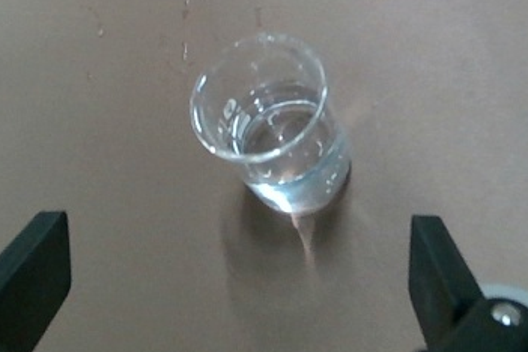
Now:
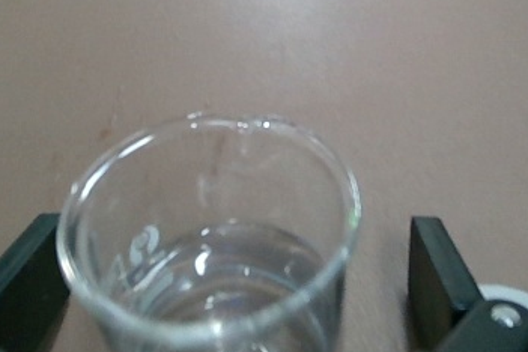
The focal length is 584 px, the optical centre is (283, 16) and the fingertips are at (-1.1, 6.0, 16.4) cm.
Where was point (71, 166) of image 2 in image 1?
[173, 40]
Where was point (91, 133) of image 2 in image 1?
[176, 14]
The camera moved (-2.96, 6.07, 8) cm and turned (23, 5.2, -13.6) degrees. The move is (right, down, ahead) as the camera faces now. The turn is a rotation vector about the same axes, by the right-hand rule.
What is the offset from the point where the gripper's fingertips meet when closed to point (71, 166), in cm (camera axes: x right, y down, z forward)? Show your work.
Match in image 1: (173, 40)
Lens distortion: small
With the camera's turn undone = (173, 40) rotated by (-23, -5.2, 13.6) degrees = (70, 256)
Parallax in y = 256 − 166 = 90 px
Pixels from centre = 256 − 16 = 240 px
Depth = (focal length × move down − pixels from centre × move ahead) ÷ parallax = (584 × 6.07 − 240 × 8) ÷ 90 = (3544.88 − 1920) ÷ 90 = 1624.88 ÷ 90 = 18.1 cm
Right of the camera = (x − centre x) × depth ÷ focal length = (71 − 283) × 18.1 ÷ 584 = -6.6 cm
Down from the camera = (y − centre y) × depth ÷ focal length = (166 − 16) × 18.1 ÷ 584 = 4.6 cm
Offset = (right, down, depth) − fingertips = (-6.6, 4.6, 18.1) − (-1.1, 6.0, 16.4) = (-5.5, -1.4, 1.7) cm
Would closing now pinch that exact spot? no
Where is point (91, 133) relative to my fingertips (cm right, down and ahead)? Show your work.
Match in image 1: (176, 14)
Lens distortion: small
With the camera's turn undone = (176, 14) rotated by (-23, -5.2, 13.6) degrees = (84, 226)
Parallax in y = 226 − 133 = 93 px
Pixels from centre = 226 − 16 = 210 px
Depth = (focal length × move down − pixels from centre × move ahead) ÷ parallax = (584 × 6.07 − 210 × 8) ÷ 93 = (3544.88 − 1680) ÷ 93 = 1864.88 ÷ 93 = 20.1 cm
Right of the camera = (x − centre x) × depth ÷ focal length = (91 − 283) × 20.1 ÷ 584 = -6.6 cm
Down from the camera = (y − centre y) × depth ÷ focal length = (133 − 16) × 20.1 ÷ 584 = 4.0 cm
Offset = (right, down, depth) − fingertips = (-6.6, 4.0, 20.1) − (-1.1, 6.0, 16.4) = (-5.5, -2.0, 3.7) cm
Would closing now pinch that exact spot? no
